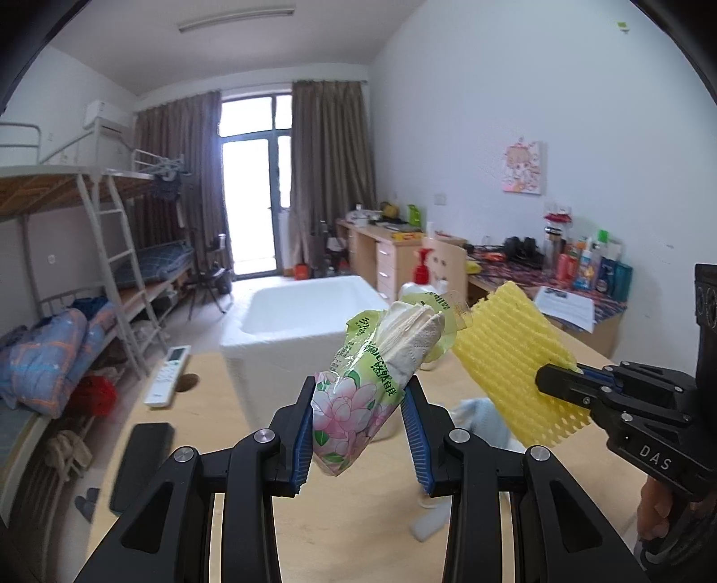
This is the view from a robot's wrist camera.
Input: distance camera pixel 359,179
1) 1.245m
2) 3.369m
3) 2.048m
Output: 2)
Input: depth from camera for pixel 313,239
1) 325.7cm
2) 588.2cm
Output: 1)
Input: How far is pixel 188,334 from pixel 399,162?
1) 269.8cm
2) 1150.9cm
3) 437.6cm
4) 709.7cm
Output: 1)
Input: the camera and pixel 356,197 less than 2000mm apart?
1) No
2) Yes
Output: 1)
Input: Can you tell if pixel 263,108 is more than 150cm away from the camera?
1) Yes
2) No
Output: 1)
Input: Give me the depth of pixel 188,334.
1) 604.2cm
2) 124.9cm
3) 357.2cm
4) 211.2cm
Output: 4)
